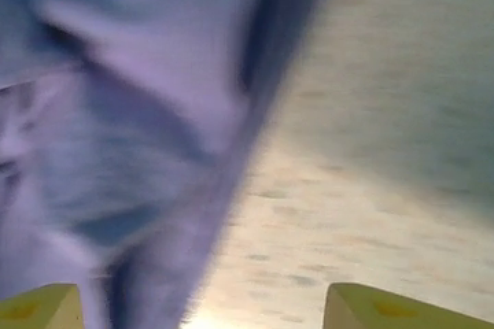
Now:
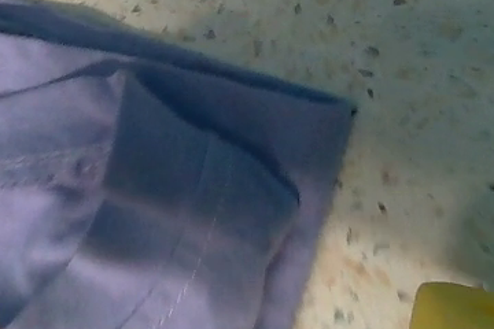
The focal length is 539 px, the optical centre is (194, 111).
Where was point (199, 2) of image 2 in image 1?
out of view
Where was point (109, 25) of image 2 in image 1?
out of view
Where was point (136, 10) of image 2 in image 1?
out of view
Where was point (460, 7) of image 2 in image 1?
out of view
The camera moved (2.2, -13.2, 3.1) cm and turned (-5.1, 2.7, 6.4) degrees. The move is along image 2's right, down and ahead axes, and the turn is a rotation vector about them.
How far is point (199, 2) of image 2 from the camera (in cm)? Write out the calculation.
Same point in image 1: out of view, so can't triangulate
Depth: about 11.7 cm
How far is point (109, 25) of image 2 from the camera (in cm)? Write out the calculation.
Same point in image 1: out of view, so can't triangulate
Depth: about 12.6 cm
